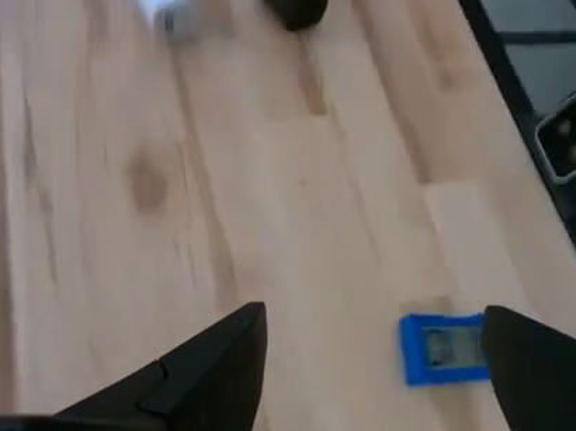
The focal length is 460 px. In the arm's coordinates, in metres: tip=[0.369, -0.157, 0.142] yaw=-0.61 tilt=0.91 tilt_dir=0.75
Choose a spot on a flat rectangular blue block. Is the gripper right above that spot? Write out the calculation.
Flat rectangular blue block: pixel (446, 347)
Spot straight below the gripper: (291, 424)
Offset right in the image ~ 0.073 m
Offset up in the image ~ 0.037 m
Image right, in the arm's axes = (cos(yaw), sin(yaw)) = (cos(-0.61), sin(-0.61)) = (0.820, -0.573)
Image up, in the arm's axes = (-sin(yaw), cos(yaw)) = (0.573, 0.820)
Move = offset right * image right + offset up * image up = 0.073 * (0.820, -0.573) + 0.037 * (0.573, 0.820) = (0.081, -0.011) m
Target = tip + move = (0.369, -0.157) + (0.081, -0.011) = (0.450, -0.168) m
Length of the move = sqrt(0.081**2 + (-0.011)**2) = 0.082 m
Lined up (within 0.02 m)? 0.082 >= 0.02, so no
